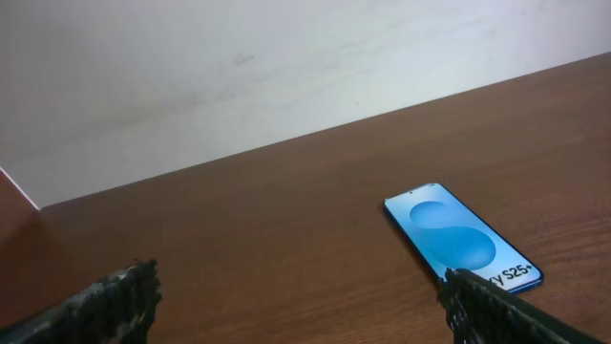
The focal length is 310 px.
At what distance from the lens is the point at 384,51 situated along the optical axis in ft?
1.854

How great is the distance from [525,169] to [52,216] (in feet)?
2.616

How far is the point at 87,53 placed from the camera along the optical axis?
0.522m

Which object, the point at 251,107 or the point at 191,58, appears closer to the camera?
the point at 191,58

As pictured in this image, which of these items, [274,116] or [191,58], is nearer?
[191,58]

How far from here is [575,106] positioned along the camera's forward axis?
1.519 ft

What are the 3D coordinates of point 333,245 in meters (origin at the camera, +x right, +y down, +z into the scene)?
(0.031, 0.081, 0.345)

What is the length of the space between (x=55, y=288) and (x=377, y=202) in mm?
437

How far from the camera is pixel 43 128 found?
57.6 cm

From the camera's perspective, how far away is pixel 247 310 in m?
0.300

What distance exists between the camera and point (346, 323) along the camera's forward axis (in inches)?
10.36

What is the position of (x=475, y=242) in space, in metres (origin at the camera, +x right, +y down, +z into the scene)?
(0.160, 0.065, 0.289)

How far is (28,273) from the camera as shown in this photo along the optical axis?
451mm

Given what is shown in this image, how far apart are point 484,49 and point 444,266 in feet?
1.593

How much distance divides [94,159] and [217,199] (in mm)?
312

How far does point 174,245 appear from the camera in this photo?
1.383 ft

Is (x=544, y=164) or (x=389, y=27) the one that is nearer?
(x=544, y=164)

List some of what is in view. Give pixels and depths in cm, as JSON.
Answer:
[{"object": "pale wall", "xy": [239, 67], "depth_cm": 55.6}]
